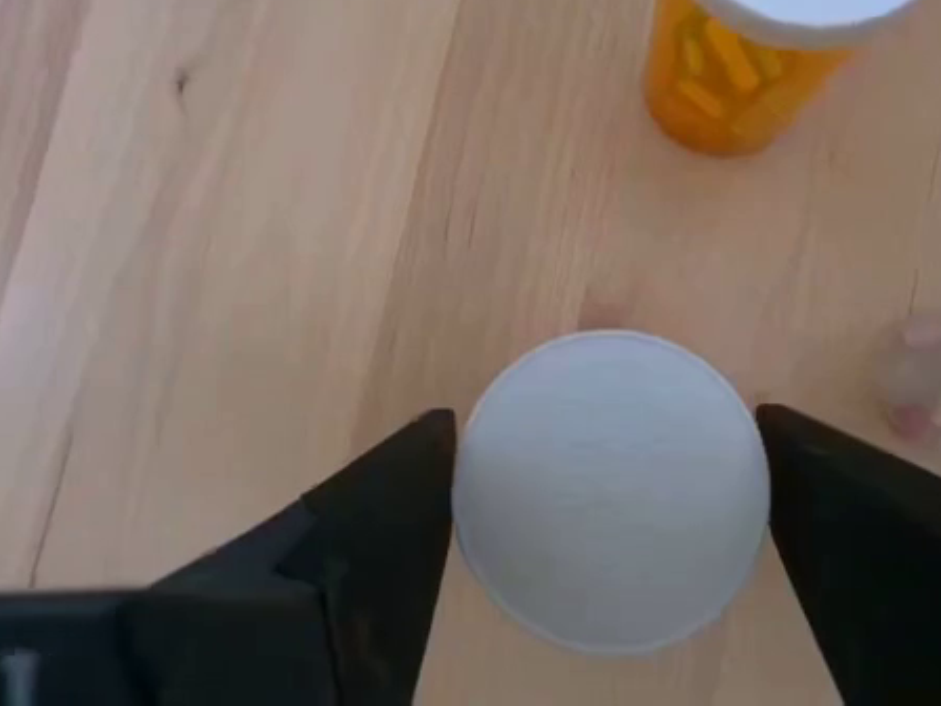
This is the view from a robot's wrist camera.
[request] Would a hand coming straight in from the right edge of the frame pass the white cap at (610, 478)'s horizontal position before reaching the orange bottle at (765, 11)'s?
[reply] No
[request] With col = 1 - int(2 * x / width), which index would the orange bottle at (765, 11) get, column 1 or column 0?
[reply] Column 0
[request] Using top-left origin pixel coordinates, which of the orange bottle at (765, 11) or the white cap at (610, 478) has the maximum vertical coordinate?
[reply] The white cap
